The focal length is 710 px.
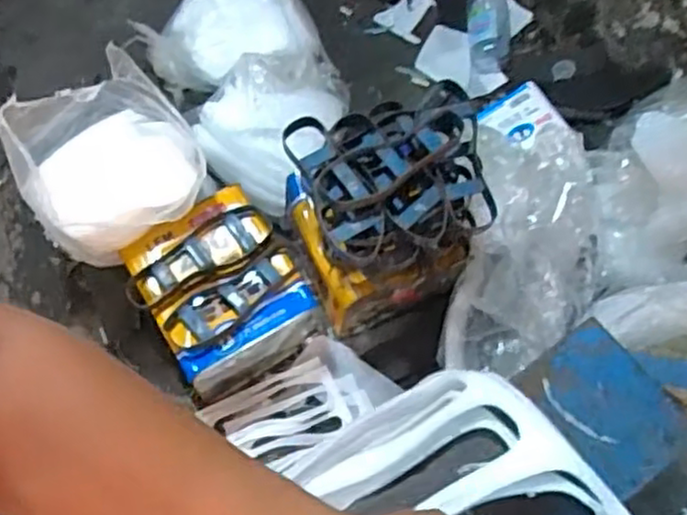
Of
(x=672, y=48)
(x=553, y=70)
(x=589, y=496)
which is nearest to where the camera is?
(x=589, y=496)

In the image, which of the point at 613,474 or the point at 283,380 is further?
the point at 283,380

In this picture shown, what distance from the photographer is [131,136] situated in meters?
1.10

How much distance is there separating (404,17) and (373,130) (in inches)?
25.76

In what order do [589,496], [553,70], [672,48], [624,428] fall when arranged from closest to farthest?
[589,496] < [624,428] < [672,48] < [553,70]

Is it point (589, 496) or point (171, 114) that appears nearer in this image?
point (589, 496)

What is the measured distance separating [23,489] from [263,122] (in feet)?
3.62

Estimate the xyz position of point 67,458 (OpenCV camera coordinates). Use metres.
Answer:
(-0.130, 0.095, 0.325)

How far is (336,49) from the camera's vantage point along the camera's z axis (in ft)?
5.28

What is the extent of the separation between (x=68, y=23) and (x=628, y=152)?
130.9 centimetres

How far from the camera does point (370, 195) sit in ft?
3.17

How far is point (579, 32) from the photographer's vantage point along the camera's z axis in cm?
150.4

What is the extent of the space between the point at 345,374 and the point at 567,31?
0.87 metres

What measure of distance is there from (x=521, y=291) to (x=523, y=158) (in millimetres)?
220

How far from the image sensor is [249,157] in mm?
1332

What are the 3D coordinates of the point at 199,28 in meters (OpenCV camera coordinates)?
(-0.303, -0.482, 1.455)

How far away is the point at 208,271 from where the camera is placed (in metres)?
1.13

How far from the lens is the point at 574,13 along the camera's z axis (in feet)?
4.88

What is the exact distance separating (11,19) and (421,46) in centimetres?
101.0

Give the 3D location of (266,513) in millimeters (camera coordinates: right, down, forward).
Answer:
(-40, 133, 367)

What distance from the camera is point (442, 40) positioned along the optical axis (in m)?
1.56

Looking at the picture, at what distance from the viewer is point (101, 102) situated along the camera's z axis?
108.5 centimetres

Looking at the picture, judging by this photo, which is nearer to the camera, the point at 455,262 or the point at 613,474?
the point at 613,474
